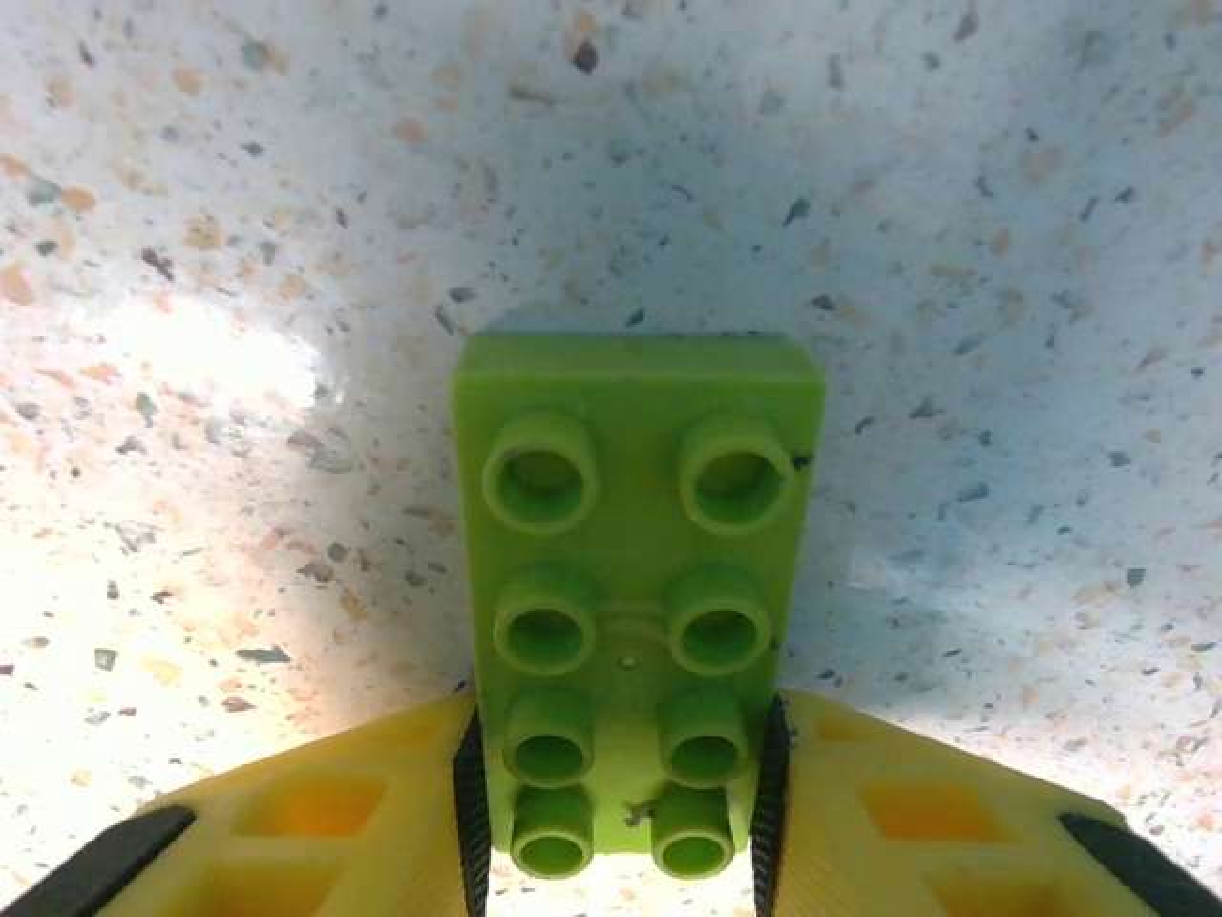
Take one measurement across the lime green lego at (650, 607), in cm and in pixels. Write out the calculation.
Actual span ≈ 3.1 cm
Endpoints: (473, 605), (786, 610)
Span in the image = sqrt((786 - 473)^2 + (610 - 605)^2) = 313 px
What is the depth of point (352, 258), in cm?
6.5
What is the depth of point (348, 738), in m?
0.074
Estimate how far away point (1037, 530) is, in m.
0.083
